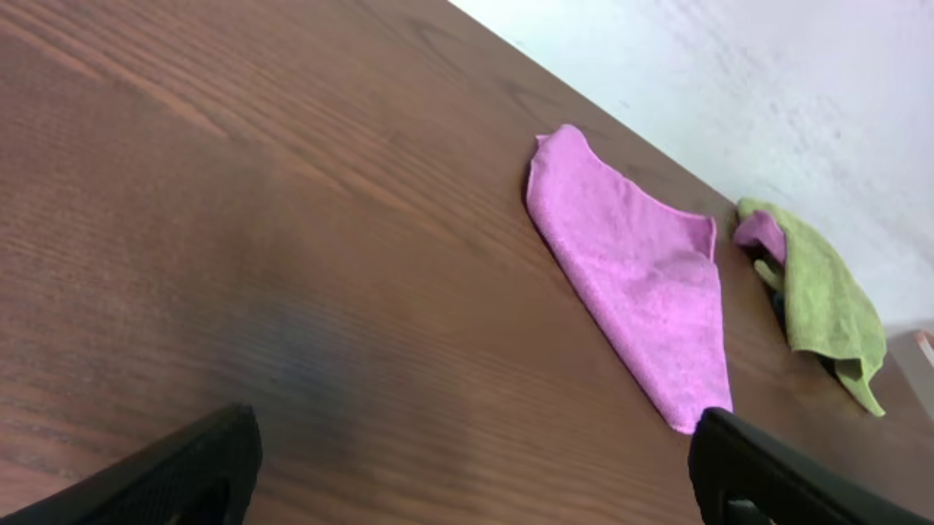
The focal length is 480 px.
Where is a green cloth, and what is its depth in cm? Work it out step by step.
Location: (835, 328)
Edge pixels: (778, 207), (871, 413)
Size in pixels = √((871 − 778)² + (413 − 207)²) = 226 px
Real size ≈ 29.8 cm
Distance = focal length × real size / size in pixels = 480 × 29.8 / 226 = 63.3 cm
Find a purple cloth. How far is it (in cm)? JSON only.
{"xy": [761, 231], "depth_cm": 63.2}
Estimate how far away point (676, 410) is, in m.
0.357
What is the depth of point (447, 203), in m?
0.345
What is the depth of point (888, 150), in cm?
73.3
